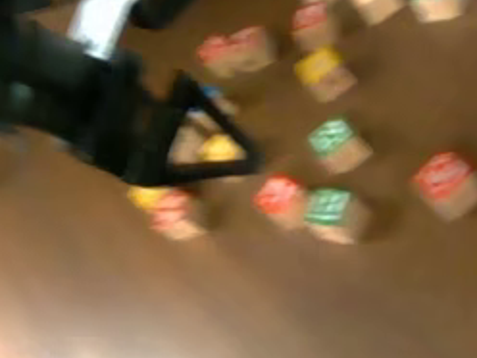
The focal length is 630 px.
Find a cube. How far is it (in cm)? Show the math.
Pixel: (447, 179)
Edges: (427, 162), (472, 207)
Apparent span = sqrt((472 - 427)**2 + (207 - 162)**2) = 64 px
True span ~ 4.4 cm
Distance from the camera = focal length * true span / apparent span = 630 * 4.4 / 64 = 43.3 cm
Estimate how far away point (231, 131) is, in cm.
37.5
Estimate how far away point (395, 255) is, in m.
0.452
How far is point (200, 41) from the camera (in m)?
0.739
